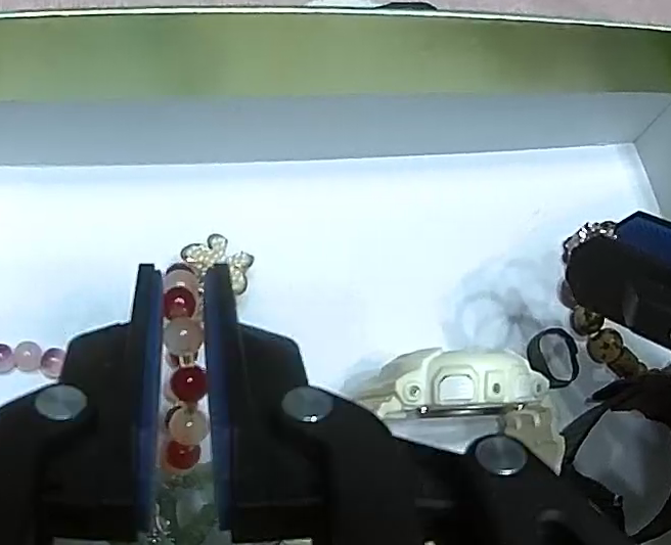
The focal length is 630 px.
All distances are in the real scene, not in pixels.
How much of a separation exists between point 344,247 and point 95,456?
13.4 cm

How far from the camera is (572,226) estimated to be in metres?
0.229

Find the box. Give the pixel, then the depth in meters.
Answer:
(322,56), 0.158 meters

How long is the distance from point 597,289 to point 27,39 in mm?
153

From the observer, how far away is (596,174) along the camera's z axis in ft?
0.792

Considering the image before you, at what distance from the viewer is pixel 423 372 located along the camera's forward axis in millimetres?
157

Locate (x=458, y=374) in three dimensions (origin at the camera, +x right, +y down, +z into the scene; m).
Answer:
(0.031, 0.026, 0.156)

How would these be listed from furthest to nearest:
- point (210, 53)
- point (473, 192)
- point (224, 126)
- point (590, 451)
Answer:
point (473, 192), point (590, 451), point (224, 126), point (210, 53)

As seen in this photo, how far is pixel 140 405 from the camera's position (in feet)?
0.277

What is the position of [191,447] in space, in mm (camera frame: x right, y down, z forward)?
(-35, 47, 158)

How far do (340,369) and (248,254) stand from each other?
45mm

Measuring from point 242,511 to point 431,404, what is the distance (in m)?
0.089

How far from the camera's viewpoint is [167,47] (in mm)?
142

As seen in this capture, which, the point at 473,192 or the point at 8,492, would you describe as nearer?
the point at 8,492

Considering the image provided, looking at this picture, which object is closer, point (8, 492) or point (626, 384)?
point (8, 492)

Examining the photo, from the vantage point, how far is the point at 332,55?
15.8 cm

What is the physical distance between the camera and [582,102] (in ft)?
0.688

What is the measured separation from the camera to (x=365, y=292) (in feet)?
0.652
